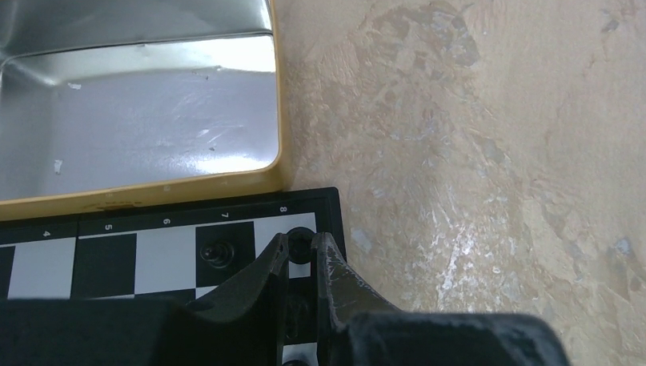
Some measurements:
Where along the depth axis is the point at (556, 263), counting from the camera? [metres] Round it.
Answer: 0.19 metres
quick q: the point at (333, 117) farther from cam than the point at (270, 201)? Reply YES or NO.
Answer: YES
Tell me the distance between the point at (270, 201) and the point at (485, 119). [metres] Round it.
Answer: 0.14 metres
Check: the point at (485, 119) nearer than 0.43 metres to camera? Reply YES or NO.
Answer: YES
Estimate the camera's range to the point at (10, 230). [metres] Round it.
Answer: 0.18 metres
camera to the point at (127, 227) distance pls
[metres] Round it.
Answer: 0.18 metres
